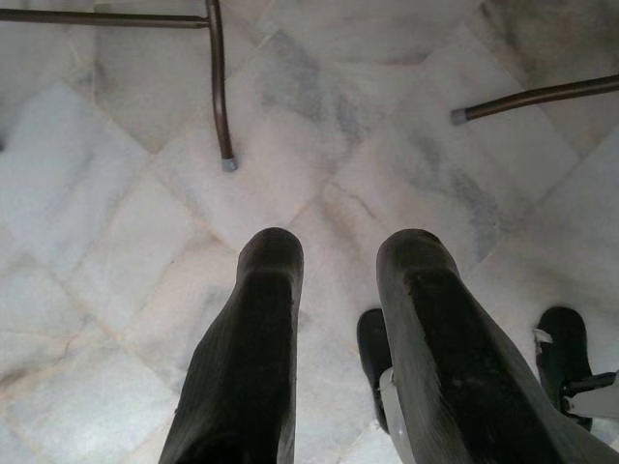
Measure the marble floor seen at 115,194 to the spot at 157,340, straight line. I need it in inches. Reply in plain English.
Close to 10.4 inches.

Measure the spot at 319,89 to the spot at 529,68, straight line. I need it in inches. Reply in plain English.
Close to 13.8 inches.

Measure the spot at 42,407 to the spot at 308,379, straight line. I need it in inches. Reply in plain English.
Close to 17.9 inches.

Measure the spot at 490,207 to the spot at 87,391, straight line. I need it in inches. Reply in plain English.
Close to 28.9 inches.

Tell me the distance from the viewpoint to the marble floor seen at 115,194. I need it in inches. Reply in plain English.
Roughly 26.9 inches from the viewpoint.

